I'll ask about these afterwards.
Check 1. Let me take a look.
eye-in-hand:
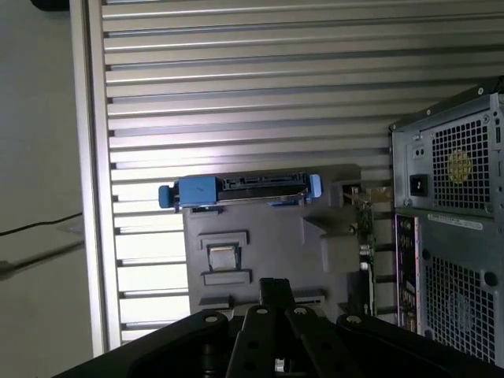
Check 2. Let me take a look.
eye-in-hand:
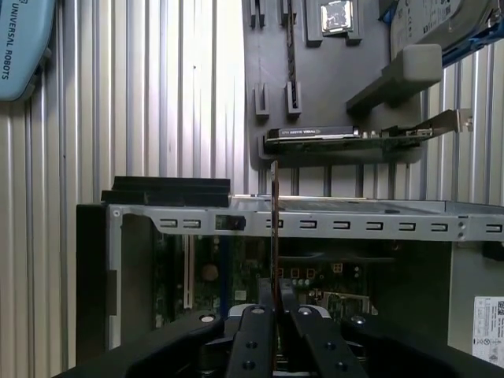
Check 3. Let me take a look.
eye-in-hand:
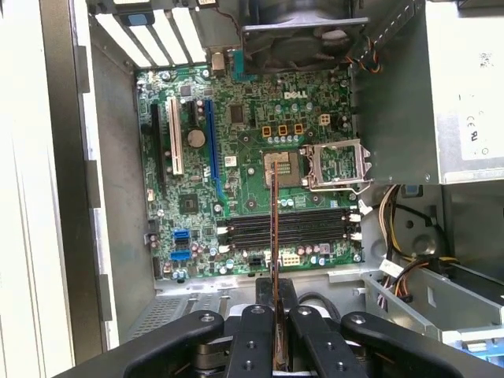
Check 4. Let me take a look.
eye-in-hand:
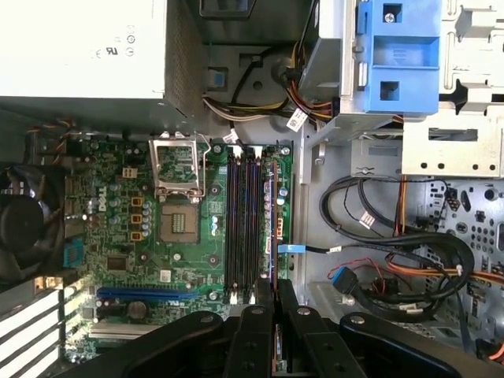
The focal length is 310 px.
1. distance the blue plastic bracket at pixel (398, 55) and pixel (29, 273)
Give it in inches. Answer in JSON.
{"value_in": 12.0}
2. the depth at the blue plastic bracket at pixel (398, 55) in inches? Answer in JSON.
{"value_in": 6.9}
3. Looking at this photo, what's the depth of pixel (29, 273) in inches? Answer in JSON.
{"value_in": 9.7}
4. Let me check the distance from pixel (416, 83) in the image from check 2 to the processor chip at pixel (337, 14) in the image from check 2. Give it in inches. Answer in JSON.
{"value_in": 6.7}
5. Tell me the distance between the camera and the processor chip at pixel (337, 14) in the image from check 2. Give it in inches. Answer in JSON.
{"value_in": 13.7}
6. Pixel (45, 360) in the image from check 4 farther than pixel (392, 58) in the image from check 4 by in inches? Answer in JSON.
{"value_in": 5.6}
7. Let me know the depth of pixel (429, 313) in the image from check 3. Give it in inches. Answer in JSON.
{"value_in": 12.3}
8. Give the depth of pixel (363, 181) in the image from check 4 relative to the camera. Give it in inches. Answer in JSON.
{"value_in": 13.0}
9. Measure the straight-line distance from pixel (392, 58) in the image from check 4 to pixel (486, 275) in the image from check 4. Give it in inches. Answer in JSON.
{"value_in": 7.2}
